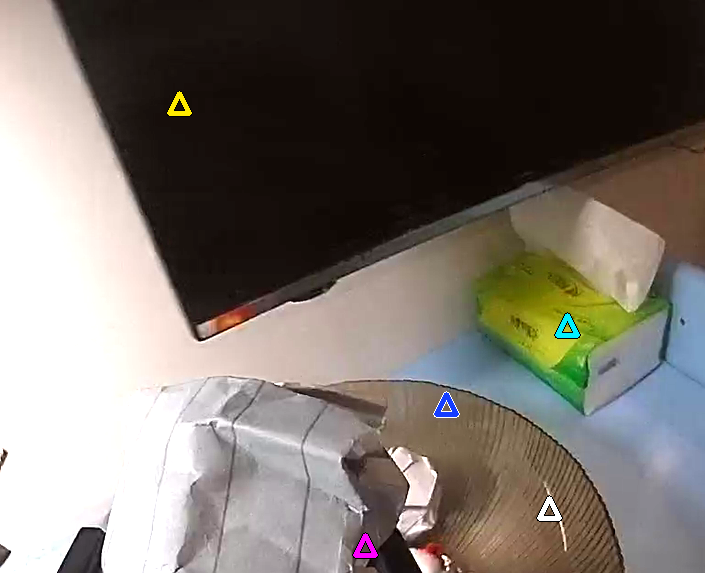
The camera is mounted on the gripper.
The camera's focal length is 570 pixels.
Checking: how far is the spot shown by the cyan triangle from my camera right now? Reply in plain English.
Roughly 38.2 centimetres.
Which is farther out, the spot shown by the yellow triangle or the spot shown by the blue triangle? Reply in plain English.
It's the spot shown by the blue triangle.
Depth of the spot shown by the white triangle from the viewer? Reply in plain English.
Somewhere near 25.0 centimetres.
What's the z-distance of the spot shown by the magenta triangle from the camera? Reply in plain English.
The depth is 8.6 centimetres.
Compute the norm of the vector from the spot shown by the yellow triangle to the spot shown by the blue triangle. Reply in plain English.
20.9 centimetres
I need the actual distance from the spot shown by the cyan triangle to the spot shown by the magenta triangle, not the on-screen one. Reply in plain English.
About 33.2 centimetres apart.
